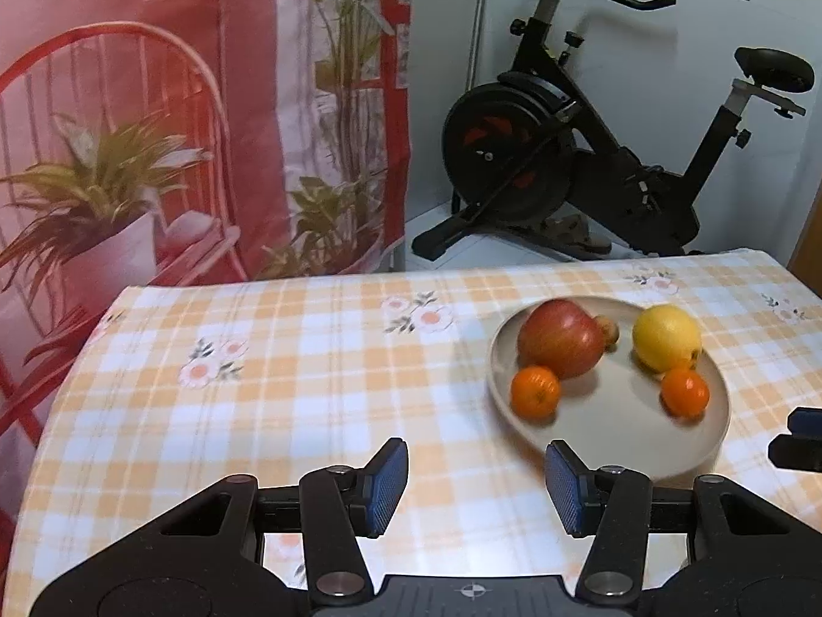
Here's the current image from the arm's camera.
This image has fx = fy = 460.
Someone sharing the camera's viewpoint is told to glance toward the plate @ (610, 414). With 12 o'clock straight ahead, should they glance nearer 9 o'clock or 3 o'clock? Format: JSON
Answer:
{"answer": "3 o'clock"}
To set a cup down as far from the plate @ (610, 414) as possible, which side of the image should it go on, left or right? Format: JSON
Answer:
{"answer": "left"}
